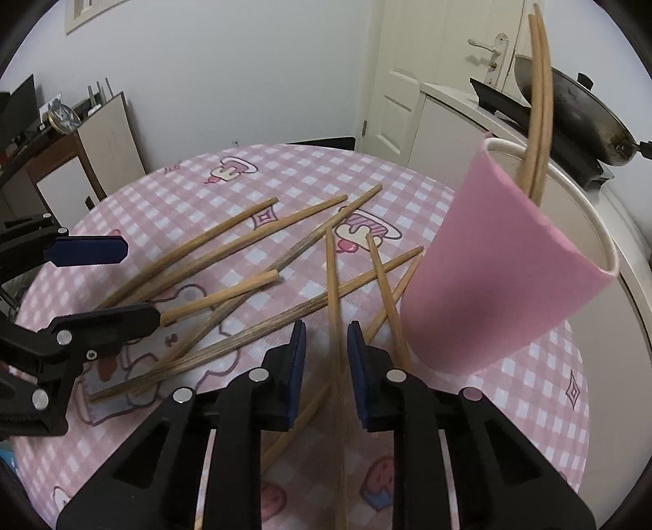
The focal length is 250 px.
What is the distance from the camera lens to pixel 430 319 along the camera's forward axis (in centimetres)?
11.6

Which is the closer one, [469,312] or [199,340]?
[469,312]

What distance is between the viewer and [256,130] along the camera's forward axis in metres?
1.31

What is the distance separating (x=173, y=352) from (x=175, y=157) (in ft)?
5.04

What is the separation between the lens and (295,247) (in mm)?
174

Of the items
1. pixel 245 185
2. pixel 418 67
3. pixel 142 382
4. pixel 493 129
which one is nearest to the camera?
pixel 142 382

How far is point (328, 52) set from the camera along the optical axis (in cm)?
102.9

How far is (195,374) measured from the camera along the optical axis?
0.12m

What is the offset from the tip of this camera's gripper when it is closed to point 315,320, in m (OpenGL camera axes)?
(-0.007, 0.005, -0.015)

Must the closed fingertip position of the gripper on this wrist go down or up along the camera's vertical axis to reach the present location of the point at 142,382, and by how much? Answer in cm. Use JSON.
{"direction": "down", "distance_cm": 3.2}

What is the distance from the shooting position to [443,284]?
10.1 centimetres

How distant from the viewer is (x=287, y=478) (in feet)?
0.29

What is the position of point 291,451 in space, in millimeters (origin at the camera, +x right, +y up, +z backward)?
(-16, -91, -99)

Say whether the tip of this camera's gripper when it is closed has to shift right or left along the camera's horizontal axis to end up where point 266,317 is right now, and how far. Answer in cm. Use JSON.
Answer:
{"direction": "left", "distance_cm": 3.5}

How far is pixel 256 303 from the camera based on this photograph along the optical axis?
14.8 cm

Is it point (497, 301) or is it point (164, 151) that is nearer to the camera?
point (497, 301)

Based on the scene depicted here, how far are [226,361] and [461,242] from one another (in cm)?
12.9

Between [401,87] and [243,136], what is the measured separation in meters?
0.93

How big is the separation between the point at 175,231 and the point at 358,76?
5.073 feet

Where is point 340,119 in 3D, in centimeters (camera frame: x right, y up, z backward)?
(10.0, 93.9, -142.9)

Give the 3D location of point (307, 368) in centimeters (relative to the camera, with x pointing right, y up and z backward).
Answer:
(-0.9, -5.5, -12.7)

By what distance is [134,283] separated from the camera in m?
0.14

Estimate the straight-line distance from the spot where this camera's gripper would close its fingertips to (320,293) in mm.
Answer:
33

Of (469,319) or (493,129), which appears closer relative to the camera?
(469,319)

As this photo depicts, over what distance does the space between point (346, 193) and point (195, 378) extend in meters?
0.19

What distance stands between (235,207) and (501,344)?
206mm

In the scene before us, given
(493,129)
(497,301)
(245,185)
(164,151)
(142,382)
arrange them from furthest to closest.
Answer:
(164,151) > (493,129) > (245,185) > (142,382) > (497,301)
